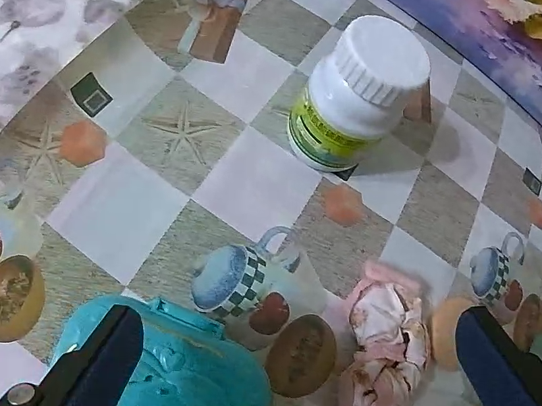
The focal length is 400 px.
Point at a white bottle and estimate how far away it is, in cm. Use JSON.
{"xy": [355, 97], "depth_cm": 20.5}
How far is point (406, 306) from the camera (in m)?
0.241
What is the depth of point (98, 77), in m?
0.233
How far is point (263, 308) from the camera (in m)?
0.234
